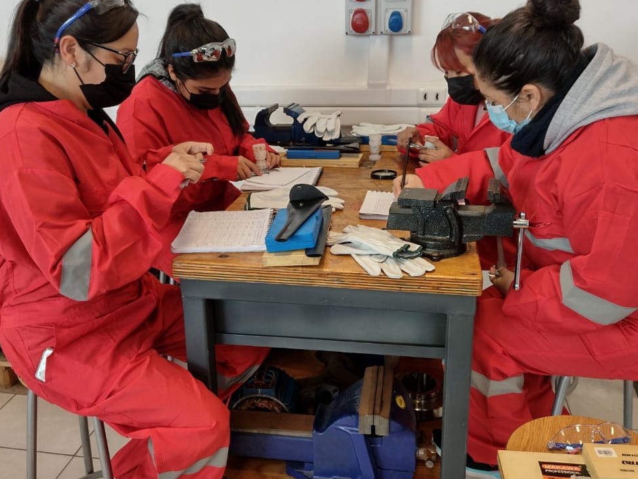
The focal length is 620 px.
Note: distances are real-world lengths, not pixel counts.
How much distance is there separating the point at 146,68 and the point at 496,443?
1585mm

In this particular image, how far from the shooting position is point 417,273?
121 cm

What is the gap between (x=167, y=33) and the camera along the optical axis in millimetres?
1977

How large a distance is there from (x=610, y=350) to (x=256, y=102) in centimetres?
196

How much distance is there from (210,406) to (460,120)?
1478mm

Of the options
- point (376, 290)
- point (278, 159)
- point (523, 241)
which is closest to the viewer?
point (376, 290)

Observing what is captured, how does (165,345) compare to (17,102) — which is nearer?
(17,102)

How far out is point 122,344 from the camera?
143 centimetres

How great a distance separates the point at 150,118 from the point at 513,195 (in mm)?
1138

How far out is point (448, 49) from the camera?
203 cm

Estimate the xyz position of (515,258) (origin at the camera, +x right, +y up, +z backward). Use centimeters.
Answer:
(55, -5, -176)

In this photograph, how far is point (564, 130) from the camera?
1376mm

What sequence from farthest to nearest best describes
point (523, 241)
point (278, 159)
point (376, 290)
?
point (278, 159), point (523, 241), point (376, 290)

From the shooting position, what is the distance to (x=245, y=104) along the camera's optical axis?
2.88 metres

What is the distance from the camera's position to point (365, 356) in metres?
2.16

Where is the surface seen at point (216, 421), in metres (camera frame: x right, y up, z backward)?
(-0.23, -0.40, -1.36)

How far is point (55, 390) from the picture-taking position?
4.46 ft

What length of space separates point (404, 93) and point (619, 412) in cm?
154

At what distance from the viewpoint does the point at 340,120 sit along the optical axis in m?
2.57

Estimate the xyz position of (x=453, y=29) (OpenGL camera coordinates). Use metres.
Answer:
(0.43, 0.68, -2.00)

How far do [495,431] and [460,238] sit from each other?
1.96ft

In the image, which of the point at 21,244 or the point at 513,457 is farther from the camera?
the point at 21,244

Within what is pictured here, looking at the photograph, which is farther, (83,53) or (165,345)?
(165,345)
